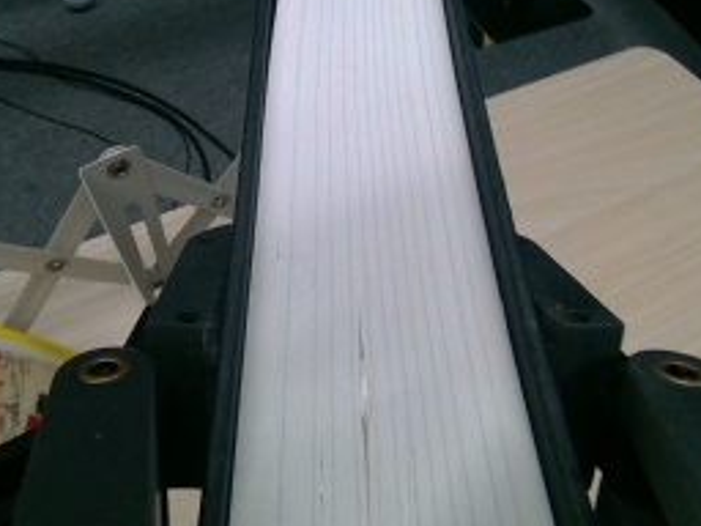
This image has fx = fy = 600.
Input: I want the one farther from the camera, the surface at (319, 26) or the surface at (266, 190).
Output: the surface at (319, 26)
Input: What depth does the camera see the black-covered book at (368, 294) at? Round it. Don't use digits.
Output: eight centimetres
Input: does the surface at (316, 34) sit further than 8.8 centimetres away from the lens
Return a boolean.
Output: true
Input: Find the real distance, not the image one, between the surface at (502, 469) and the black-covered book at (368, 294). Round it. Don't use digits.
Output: three centimetres
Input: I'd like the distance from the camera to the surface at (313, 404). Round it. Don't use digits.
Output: seven centimetres
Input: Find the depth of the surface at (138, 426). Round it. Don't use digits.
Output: six centimetres
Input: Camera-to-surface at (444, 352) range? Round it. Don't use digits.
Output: eight centimetres
